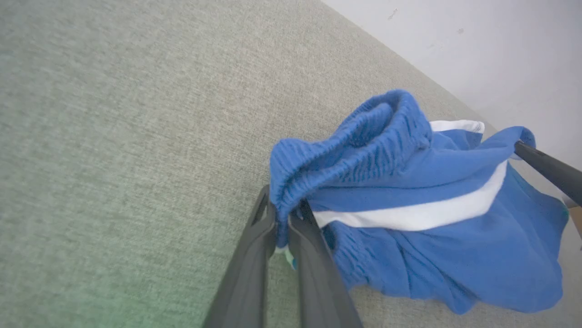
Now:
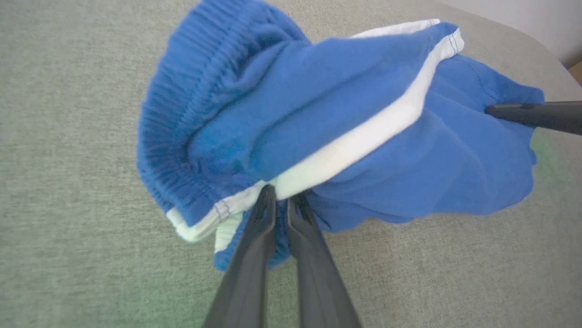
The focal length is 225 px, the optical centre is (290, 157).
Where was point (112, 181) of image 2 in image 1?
[230, 202]
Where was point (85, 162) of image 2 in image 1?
[210, 173]
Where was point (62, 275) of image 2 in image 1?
[161, 286]
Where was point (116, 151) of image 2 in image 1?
[240, 172]
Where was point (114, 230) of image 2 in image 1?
[222, 253]
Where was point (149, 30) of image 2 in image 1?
[281, 64]
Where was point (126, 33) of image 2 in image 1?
[262, 59]
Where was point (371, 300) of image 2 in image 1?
out of view
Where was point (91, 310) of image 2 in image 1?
out of view
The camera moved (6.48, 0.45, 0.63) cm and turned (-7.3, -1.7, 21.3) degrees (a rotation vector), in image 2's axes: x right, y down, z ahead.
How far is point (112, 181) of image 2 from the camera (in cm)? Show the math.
In image 1: (230, 202)
Lens distortion: small
With the camera's turn undone = (230, 202) rotated by (7.3, 1.7, -21.3) degrees = (253, 190)
Shift in x = 253 - 112 = 141 px
Pixels from centre = 253 - 290 = -37 px
Depth = (focal length * move right - pixels from centre * move ahead) / shift = (225 * 6.48 - (-37) * 0.63) / 141 = (1458 - (-23.31)) / 141 = 1481.31 / 141 = 10.5 cm
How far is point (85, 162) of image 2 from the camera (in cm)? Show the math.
In image 1: (210, 173)
Lens distortion: too large to triangulate
Depth by eye ~ 10.3 cm
